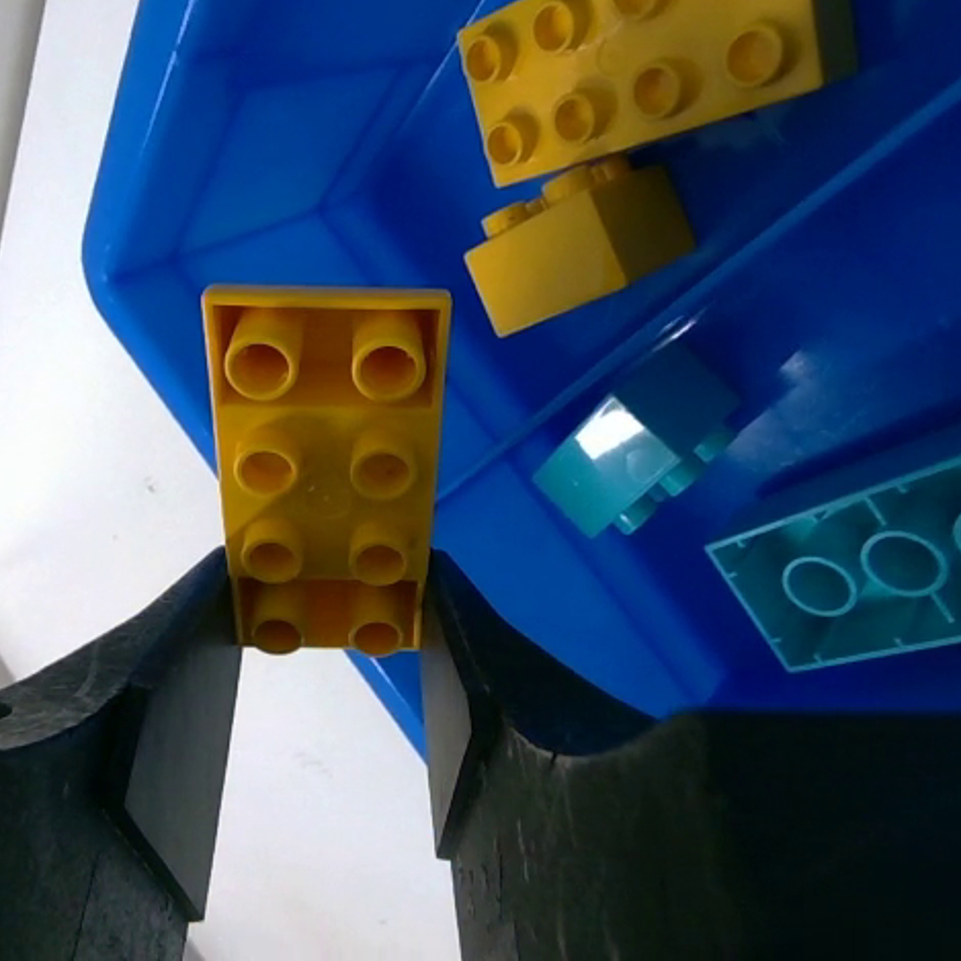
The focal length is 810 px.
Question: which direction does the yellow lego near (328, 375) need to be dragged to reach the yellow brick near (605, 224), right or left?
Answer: right

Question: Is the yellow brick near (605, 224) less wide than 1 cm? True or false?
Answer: false

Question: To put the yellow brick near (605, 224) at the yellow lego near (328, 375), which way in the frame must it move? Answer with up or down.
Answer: down

